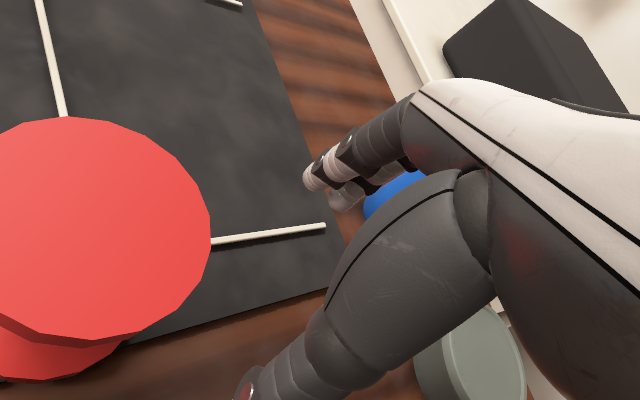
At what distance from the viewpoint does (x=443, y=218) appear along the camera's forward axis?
8.2 centimetres

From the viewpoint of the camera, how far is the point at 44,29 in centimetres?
28.3

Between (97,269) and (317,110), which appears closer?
(97,269)

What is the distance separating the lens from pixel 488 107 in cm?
9.5

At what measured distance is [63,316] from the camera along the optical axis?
0.142m

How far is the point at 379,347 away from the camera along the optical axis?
93 mm

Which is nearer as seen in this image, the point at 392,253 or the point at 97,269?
the point at 392,253

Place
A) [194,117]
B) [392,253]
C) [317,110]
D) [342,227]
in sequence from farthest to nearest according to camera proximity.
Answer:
[317,110], [342,227], [194,117], [392,253]

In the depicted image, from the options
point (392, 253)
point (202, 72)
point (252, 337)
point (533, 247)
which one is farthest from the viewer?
point (202, 72)

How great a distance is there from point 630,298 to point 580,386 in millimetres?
16

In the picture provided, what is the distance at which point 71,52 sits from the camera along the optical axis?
29.5 cm

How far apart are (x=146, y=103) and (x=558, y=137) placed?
0.300 meters

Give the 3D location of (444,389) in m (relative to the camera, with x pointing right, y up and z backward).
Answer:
(0.100, -0.152, -0.349)

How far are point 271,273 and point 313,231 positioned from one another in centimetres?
6.1

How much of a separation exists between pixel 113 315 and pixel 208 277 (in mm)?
134

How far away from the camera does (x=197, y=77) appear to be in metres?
0.359

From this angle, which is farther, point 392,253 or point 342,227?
point 342,227

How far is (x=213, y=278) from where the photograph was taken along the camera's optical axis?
288 mm

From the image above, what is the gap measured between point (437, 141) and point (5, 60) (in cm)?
28.1

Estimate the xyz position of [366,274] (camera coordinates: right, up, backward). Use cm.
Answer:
(1.0, -1.6, -9.0)

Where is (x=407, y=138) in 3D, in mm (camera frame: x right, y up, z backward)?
(24, 17, -119)

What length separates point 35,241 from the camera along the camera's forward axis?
147 millimetres

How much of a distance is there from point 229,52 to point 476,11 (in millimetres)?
880
